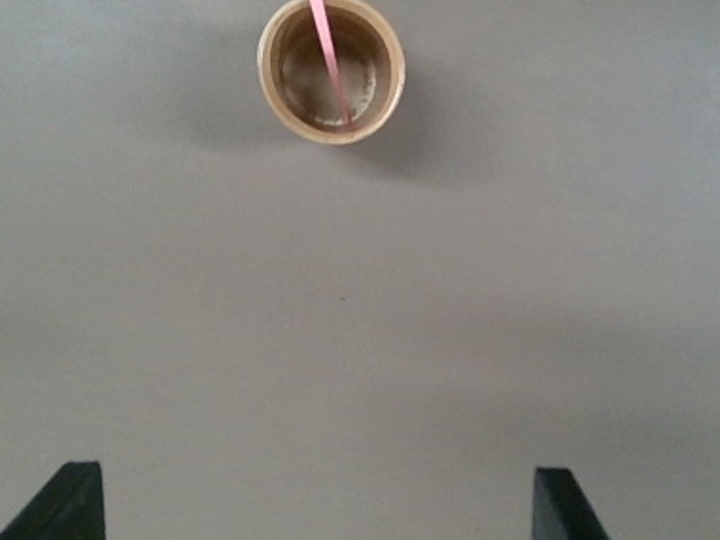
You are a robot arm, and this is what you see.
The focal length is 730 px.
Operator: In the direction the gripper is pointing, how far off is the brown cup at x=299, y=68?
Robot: 14 in in the pointing direction.
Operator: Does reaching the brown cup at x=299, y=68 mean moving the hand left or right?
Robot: Left, that's it.
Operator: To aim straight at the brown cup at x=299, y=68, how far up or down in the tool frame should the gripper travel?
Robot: Target offset 5 in up.
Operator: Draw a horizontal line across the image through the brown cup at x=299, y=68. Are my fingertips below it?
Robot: Yes.
